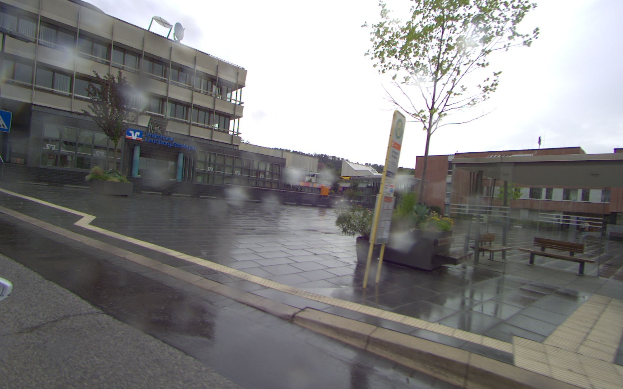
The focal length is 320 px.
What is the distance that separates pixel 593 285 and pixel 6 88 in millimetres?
35850

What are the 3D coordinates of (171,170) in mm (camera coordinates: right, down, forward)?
(-13305, -2940, 30121)

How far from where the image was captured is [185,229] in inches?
377

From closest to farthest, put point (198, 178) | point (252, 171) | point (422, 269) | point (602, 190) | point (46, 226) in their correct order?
point (422, 269) < point (46, 226) < point (602, 190) < point (198, 178) < point (252, 171)

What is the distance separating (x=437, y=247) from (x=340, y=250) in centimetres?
259

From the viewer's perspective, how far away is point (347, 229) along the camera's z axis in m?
7.38

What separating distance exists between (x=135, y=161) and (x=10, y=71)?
14.1m

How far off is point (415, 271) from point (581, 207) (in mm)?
49982

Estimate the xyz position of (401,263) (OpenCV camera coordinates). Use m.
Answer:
(2.10, 1.37, 7.57)

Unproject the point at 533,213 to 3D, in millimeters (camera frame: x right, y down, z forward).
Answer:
(33221, 1520, 48157)

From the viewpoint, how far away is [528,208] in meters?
48.1

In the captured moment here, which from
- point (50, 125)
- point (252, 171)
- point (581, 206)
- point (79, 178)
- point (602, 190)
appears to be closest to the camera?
point (602, 190)

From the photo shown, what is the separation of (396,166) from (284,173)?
1280 inches

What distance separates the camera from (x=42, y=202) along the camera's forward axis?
11.9 metres

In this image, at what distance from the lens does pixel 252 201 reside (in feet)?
87.6

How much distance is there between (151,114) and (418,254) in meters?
37.2

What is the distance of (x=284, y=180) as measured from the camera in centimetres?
3767

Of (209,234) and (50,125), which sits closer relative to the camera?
(209,234)

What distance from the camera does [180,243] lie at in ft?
25.0

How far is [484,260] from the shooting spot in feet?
32.4

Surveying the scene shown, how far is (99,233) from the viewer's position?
7.72 m

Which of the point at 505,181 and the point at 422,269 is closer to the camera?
the point at 422,269
